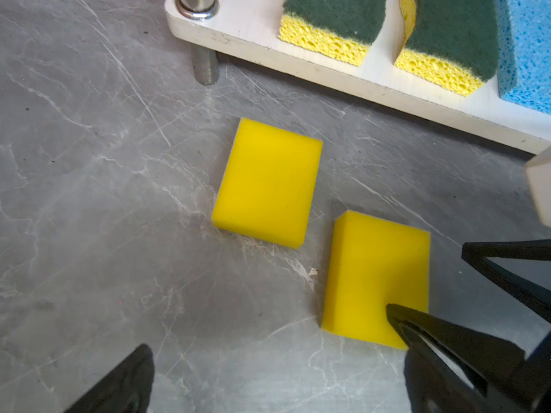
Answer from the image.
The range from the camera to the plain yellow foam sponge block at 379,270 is 19.3 cm.
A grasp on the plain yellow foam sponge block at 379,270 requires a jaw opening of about 7.5 cm.
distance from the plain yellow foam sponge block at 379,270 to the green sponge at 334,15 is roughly 17.0 cm
